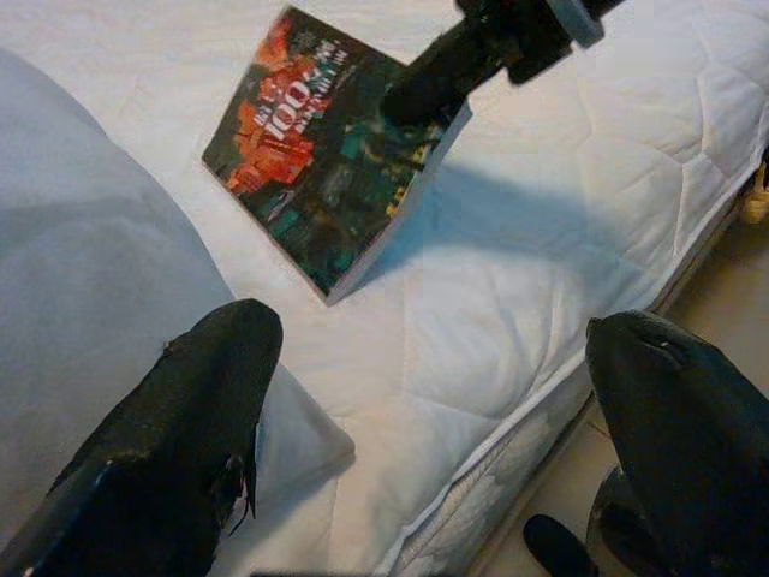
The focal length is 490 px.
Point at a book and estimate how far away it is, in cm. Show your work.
Position in the image: (327, 174)
Endpoints: (265, 231), (383, 54)
Apparent size = √((383 - 265)² + (231 - 54)²) = 213 px
Physical size ≈ 14.9 cm
Depth = focal length × physical size / apparent size = 490 × 14.9 / 213 = 34.3 cm
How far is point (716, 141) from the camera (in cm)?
48.9
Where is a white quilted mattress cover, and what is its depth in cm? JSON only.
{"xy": [570, 201], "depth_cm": 40.4}
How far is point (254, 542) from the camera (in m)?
0.244
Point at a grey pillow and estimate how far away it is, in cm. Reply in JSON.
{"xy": [108, 271], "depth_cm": 15.7}
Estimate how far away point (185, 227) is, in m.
0.219
